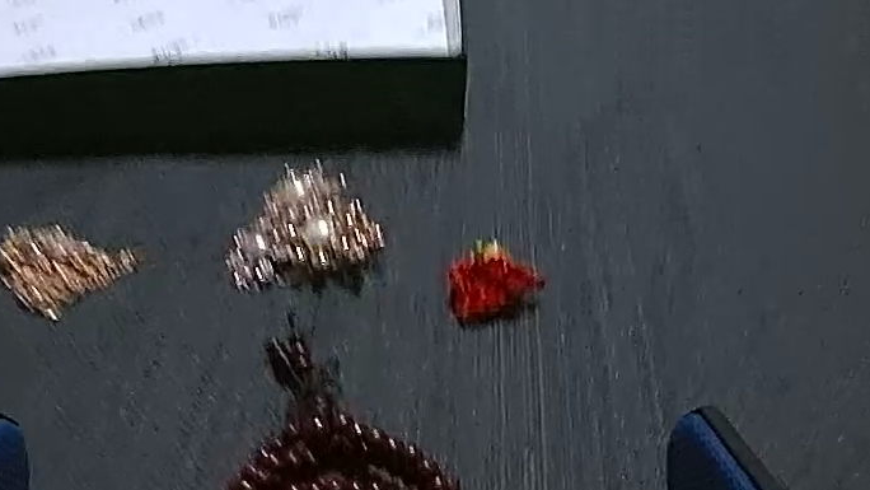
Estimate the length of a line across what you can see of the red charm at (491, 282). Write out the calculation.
Real size ≈ 2.3 cm
Edges: (455, 318), (515, 259)
Size in pixels = √((515 - 455)² + (318 - 259)²) = 84 px
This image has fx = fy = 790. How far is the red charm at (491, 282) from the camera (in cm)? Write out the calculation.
Distance = focal length · real size / size in pixels = 790 · 2.3 / 84 = 21.6 cm
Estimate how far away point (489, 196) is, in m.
0.260
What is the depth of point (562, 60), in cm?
33.9
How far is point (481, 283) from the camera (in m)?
0.215
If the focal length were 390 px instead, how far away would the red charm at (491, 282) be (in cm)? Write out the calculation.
Distance = focal length · real size / size in pixels = 390 · 2.3 / 84 = 10.7 cm
